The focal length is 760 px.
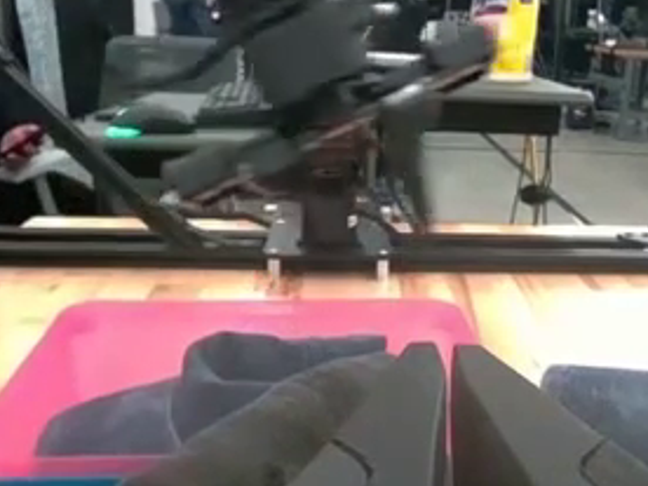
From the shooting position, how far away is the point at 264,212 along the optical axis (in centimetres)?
89.6

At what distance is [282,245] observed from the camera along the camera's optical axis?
769 mm

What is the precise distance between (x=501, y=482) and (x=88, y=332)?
44.4 cm

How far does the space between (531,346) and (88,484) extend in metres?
0.387

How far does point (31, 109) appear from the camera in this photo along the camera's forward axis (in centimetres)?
74.0

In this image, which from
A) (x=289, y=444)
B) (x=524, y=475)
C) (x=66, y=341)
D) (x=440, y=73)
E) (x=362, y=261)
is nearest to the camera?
(x=524, y=475)

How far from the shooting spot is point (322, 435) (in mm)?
259

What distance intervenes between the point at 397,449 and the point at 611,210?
3.586m

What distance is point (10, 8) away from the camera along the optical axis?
12.087ft

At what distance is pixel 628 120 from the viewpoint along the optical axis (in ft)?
16.384

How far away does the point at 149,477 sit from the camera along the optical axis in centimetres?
24.4

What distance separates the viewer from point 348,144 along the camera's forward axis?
0.405 meters

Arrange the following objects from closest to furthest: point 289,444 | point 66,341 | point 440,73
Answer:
1. point 289,444
2. point 440,73
3. point 66,341

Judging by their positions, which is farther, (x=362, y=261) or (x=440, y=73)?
(x=362, y=261)

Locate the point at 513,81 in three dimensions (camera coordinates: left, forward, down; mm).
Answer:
(-300, 1189, -256)

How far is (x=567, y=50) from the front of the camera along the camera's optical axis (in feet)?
16.676

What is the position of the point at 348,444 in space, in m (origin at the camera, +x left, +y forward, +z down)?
(-0.002, 0.073, 0.019)

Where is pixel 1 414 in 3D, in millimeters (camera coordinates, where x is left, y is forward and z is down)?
(159, 390, 85)

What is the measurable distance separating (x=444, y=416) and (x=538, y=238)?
2.535 ft

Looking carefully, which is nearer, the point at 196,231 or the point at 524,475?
the point at 524,475

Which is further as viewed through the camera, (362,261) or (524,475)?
(362,261)

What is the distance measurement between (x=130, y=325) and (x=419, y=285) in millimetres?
325

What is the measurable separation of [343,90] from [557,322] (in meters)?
0.359
